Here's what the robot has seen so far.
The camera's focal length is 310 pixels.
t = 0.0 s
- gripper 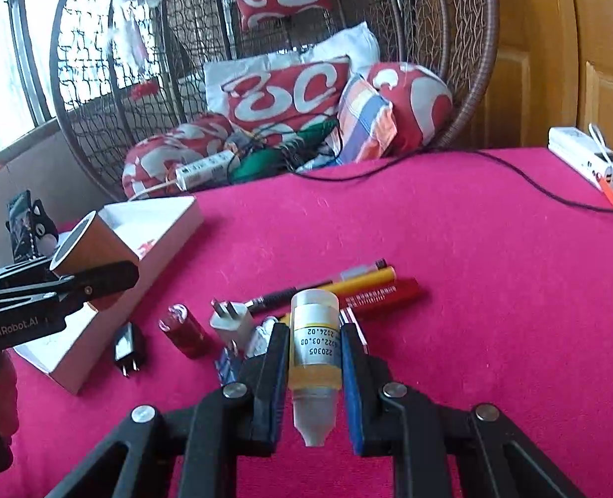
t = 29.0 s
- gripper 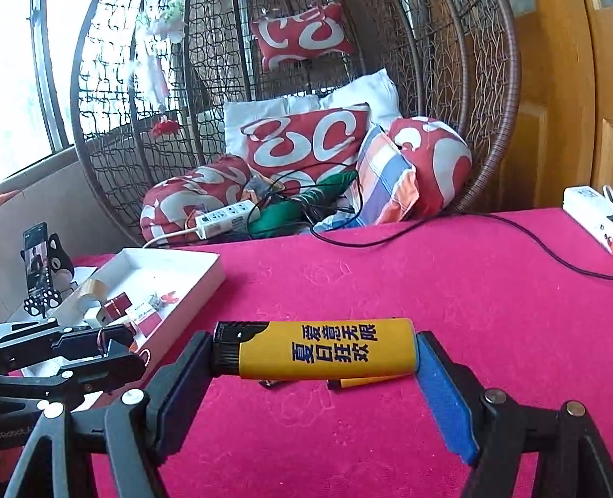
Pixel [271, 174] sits 83.6 centimeters from the camera.
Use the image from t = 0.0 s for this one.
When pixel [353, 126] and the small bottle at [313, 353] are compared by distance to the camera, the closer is the small bottle at [313, 353].
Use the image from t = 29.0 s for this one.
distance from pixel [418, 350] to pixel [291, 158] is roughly 79.0 centimeters
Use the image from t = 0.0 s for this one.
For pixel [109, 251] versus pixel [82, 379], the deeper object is pixel [82, 379].
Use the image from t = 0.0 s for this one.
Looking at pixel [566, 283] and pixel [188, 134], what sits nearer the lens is pixel [566, 283].
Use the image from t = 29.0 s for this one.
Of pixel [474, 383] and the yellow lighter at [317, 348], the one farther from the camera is the yellow lighter at [317, 348].
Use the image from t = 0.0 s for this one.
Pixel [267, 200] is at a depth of 42.6 centimeters.
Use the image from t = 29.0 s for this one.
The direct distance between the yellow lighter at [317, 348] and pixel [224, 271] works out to 34.1 centimeters.
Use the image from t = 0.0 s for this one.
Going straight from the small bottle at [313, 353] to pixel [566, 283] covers 23.6 centimeters.
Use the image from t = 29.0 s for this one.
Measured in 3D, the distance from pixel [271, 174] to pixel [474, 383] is 81.3 centimeters.
